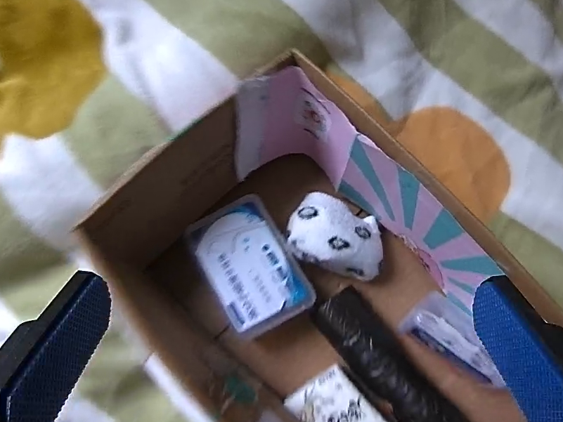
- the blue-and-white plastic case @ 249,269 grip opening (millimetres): 56
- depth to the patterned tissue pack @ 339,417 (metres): 0.24
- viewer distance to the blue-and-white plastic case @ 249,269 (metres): 0.27
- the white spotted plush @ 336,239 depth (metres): 0.28
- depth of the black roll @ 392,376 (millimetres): 256
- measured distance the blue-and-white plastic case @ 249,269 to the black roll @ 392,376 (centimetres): 12
